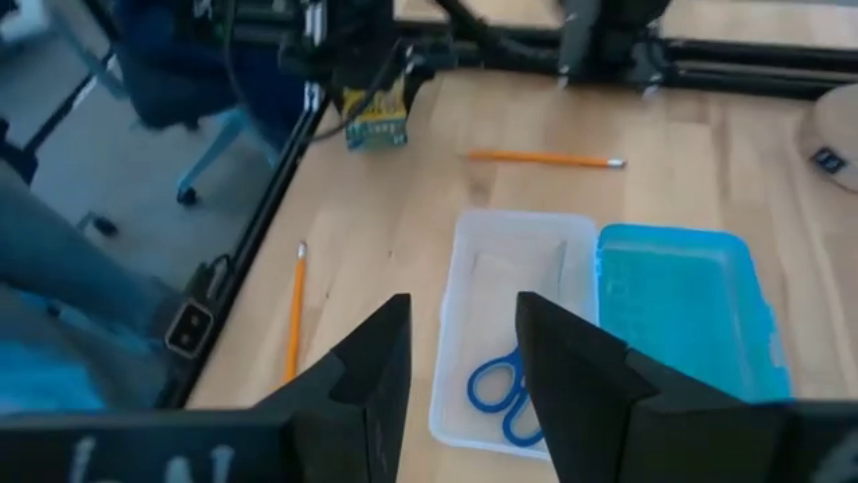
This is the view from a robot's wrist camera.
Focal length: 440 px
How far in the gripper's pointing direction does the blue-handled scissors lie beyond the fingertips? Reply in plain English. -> The fingertips would draw even with the blue-handled scissors after a forward move of 228 millimetres.
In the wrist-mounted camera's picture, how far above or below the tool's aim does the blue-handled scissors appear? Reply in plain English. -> According to the wrist camera, the blue-handled scissors sit relative to the claw's center line at 179 millimetres down.
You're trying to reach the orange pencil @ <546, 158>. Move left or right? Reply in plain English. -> Relative to my fingers, the orange pencil @ <546, 158> is on my right.
